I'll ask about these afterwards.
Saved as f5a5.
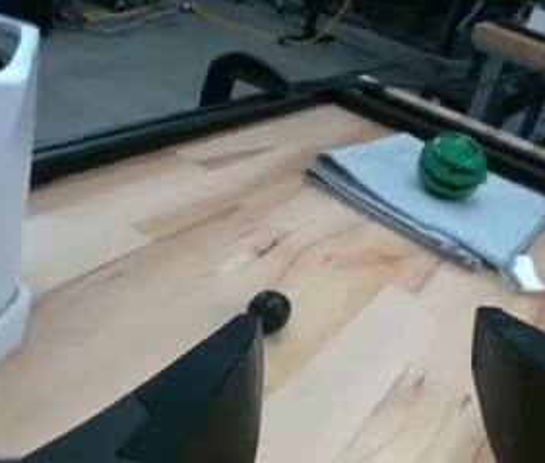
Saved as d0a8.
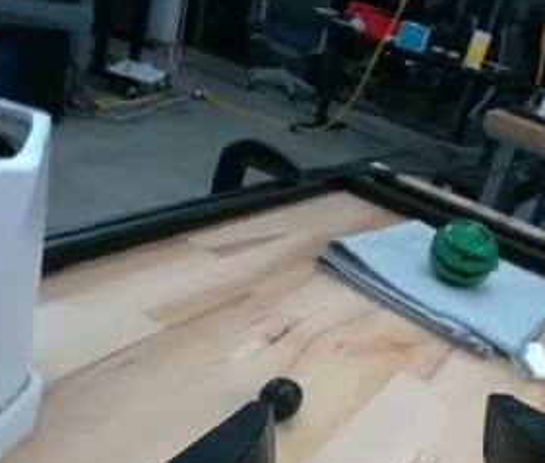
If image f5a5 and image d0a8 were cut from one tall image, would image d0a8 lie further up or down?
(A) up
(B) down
(A) up

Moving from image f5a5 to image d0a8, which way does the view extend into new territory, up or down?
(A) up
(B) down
(A) up

